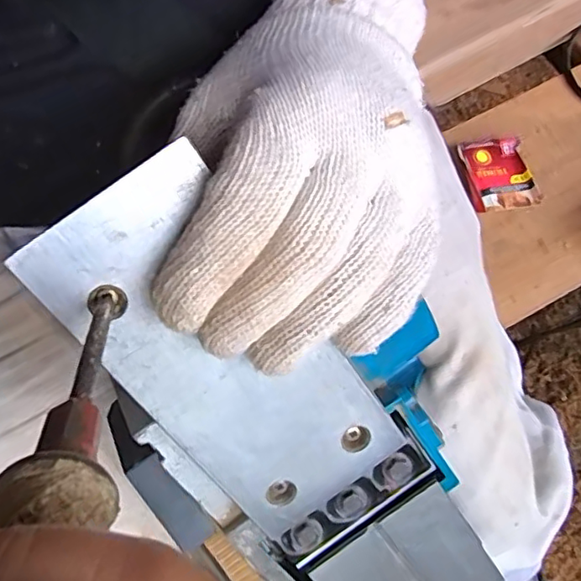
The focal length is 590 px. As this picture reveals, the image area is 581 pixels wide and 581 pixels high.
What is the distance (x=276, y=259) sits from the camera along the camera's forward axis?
0.193 meters

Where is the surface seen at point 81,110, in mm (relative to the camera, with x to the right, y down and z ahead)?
(-85, -74, 238)

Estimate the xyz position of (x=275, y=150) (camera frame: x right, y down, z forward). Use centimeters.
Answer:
(-0.5, -4.5, 18.6)

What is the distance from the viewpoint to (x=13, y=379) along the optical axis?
0.981 ft

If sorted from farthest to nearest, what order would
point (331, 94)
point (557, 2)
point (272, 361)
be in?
point (557, 2) > point (272, 361) > point (331, 94)

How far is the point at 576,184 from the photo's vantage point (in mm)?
557

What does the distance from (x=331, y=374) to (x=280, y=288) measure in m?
0.063

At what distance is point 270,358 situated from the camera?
215 mm

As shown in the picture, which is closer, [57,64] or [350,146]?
[350,146]

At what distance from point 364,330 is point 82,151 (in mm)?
144

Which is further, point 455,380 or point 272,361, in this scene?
point 455,380

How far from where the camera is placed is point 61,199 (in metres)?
0.280

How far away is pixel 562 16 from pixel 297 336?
530 mm

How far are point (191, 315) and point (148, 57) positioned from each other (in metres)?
0.110

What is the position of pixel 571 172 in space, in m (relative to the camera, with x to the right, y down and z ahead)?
(0.273, -0.115, 0.561)

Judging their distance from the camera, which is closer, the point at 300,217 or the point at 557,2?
the point at 300,217

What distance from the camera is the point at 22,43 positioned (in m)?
0.209

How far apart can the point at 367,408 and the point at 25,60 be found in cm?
19.2

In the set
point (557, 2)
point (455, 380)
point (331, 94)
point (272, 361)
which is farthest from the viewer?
point (557, 2)

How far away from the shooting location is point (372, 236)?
20.7 cm

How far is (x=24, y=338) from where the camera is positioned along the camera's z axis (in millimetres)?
295

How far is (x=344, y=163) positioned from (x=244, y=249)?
44 millimetres

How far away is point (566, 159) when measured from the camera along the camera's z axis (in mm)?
566
